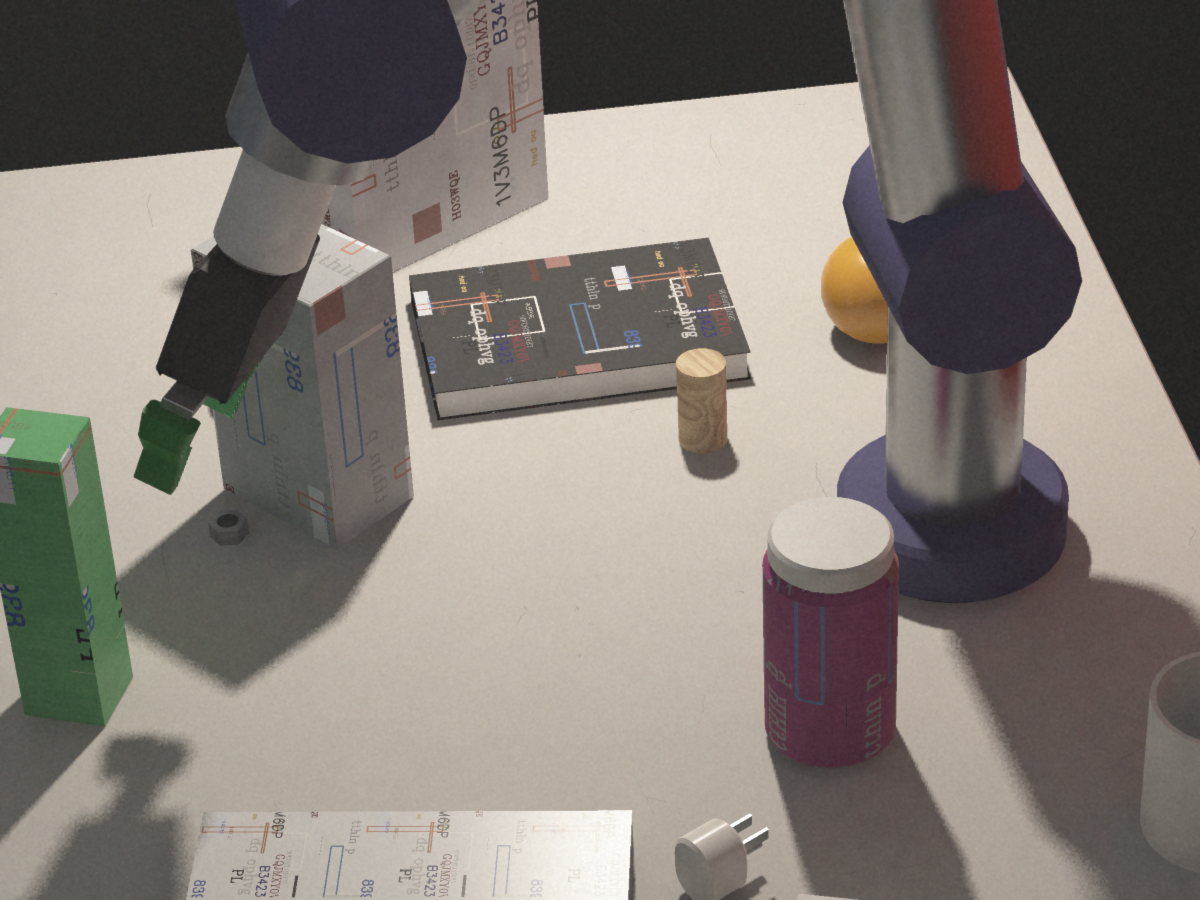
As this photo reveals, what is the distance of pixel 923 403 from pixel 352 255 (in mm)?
320

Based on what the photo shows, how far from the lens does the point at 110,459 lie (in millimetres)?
1885

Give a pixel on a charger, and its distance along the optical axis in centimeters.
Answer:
(715, 858), 154.6 centimeters

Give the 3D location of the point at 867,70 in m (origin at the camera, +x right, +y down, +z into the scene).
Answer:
(0.133, -0.188, 1.591)

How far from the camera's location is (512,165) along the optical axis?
6.764 ft

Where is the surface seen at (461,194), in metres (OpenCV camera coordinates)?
(-0.088, -0.163, 2.043)

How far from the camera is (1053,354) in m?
1.932

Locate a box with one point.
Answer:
(325,402)

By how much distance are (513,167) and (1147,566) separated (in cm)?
52.6

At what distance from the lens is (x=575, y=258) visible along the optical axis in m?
2.002

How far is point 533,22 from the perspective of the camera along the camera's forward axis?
2.017 m

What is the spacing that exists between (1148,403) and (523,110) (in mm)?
446

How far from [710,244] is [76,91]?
7.258 ft

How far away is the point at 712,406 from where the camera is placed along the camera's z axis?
1847 millimetres

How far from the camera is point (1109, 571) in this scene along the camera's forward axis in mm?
1763

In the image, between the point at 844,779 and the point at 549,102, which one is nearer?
the point at 844,779

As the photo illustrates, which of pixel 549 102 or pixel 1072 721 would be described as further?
pixel 549 102

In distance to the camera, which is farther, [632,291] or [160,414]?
[632,291]

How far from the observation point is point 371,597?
177.1cm
